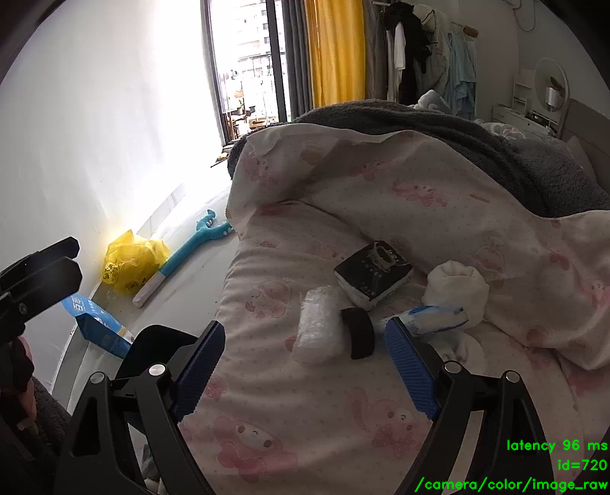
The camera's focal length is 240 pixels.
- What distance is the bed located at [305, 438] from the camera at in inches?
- The bed located at [305, 438] appears at a camera distance of 5.2 inches.
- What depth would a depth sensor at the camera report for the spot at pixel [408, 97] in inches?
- The spot at pixel [408, 97] lies at roughly 51.1 inches from the camera.
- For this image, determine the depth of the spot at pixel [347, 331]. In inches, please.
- From where the picture was taken, the spot at pixel [347, 331] is about 7.4 inches away.
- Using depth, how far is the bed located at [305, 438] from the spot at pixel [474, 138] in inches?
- Straight-line distance, the bed located at [305, 438] to the spot at pixel [474, 138]: 16.7 inches.
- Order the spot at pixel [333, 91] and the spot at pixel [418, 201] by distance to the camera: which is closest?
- Weighing the spot at pixel [333, 91] against the spot at pixel [418, 201] for camera distance, the nearer is the spot at pixel [418, 201].
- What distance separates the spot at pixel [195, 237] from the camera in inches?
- The distance between the lens and the spot at pixel [195, 237] is 40.4 inches.
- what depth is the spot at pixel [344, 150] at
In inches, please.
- Along the camera's viewing axis, the spot at pixel [344, 150] is 11.0 inches out.
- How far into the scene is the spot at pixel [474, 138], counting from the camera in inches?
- The spot at pixel [474, 138] sits 10.0 inches from the camera.
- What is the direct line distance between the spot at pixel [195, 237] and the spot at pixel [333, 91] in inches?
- distance from the spot at pixel [195, 237] to the spot at pixel [333, 91] is roughly 57.7 inches
